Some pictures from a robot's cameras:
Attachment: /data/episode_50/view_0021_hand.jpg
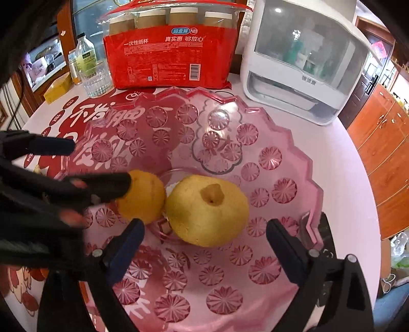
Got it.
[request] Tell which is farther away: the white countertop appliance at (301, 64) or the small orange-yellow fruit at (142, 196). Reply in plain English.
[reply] I'd go with the white countertop appliance.
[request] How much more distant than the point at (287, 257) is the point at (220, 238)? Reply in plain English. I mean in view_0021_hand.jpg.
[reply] Just about 4.1 cm.
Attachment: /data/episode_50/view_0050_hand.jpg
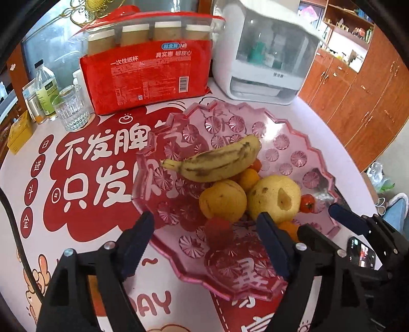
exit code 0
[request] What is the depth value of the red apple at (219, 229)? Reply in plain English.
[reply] About 15.1 cm from the camera.
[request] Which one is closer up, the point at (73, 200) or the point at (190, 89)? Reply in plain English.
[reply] The point at (73, 200) is nearer.
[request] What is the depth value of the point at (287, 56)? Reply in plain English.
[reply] I'd say 27.9 cm.
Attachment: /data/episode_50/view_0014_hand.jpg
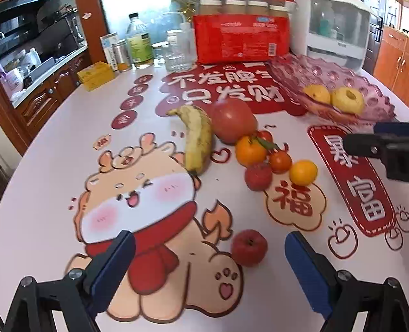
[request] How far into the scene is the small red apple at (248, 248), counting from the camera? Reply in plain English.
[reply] Close to 15.8 cm.
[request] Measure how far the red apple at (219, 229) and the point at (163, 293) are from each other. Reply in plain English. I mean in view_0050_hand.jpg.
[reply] Just about 10.9 cm.
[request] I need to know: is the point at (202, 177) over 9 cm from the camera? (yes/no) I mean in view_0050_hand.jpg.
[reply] yes
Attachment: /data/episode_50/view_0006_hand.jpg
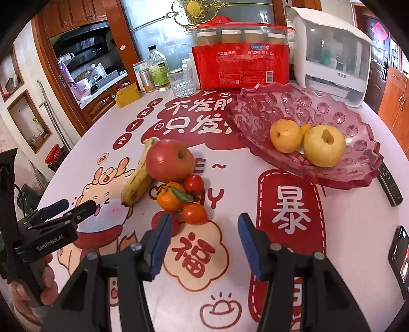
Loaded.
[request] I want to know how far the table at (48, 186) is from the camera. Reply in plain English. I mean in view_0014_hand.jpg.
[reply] The table at (48, 186) sits about 26.8 cm away.
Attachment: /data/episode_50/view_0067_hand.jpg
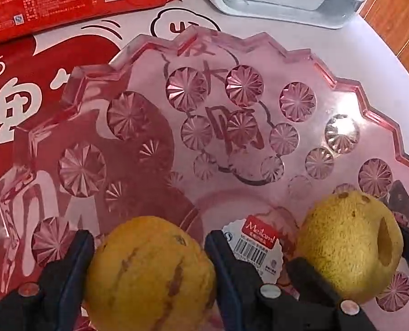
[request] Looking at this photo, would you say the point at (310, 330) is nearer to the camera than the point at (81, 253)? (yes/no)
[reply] yes
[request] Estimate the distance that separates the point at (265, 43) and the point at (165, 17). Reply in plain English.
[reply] ~15.0 cm
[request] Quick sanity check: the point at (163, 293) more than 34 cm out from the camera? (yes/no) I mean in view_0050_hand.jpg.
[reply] no
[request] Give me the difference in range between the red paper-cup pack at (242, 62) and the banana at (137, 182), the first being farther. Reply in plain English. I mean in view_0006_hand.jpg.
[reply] The gap is 13.1 cm.
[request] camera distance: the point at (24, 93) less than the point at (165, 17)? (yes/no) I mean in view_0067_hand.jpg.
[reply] yes
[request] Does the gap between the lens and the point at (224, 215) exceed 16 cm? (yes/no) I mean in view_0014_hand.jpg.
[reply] yes
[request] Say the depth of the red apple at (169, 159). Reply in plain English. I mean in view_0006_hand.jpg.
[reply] The depth is 19.7 cm.
